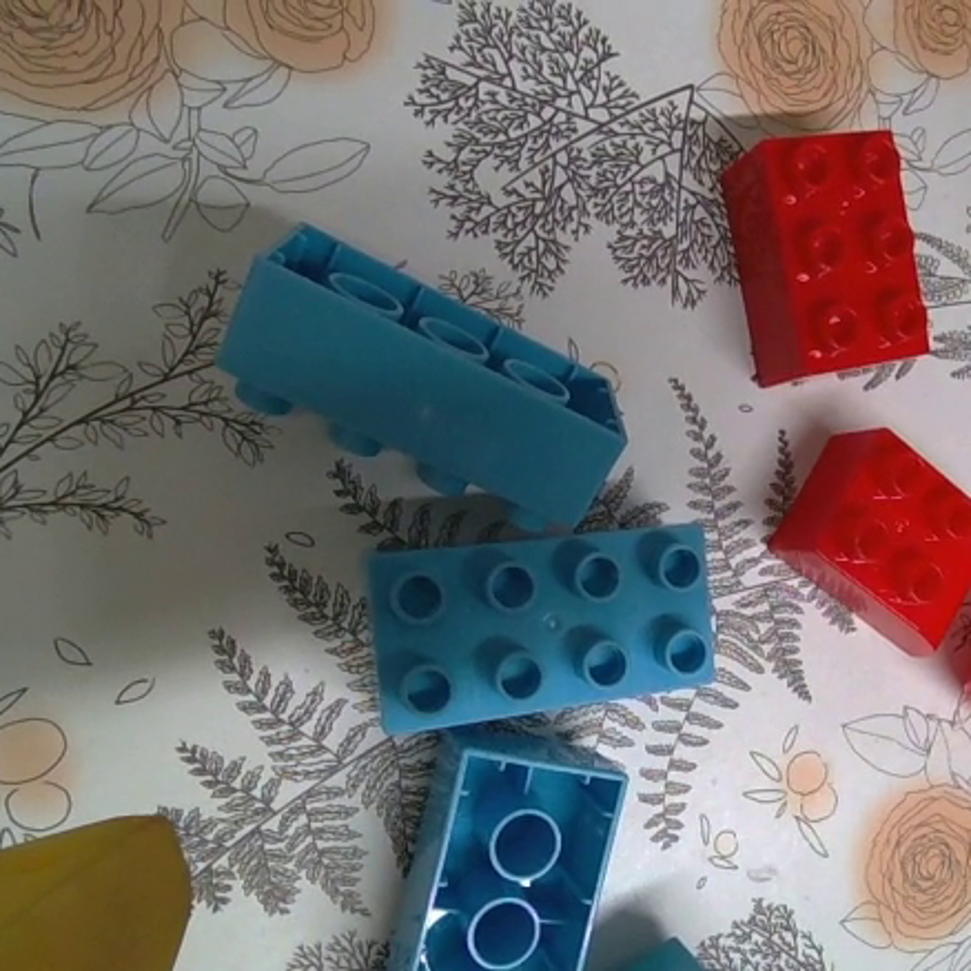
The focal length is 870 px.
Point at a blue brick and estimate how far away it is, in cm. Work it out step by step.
Position in the image: (335, 333)
Edge pixels: (243, 298), (604, 478)
Apparent size = sqrt((604 - 243)^2 + (478 - 298)^2) = 403 px
Real size: about 6.2 cm
Depth = focal length * real size / apparent size = 870 * 6.2 / 403 = 13.4 cm
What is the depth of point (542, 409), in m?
0.139
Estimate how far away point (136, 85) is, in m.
0.152
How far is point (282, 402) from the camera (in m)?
0.140
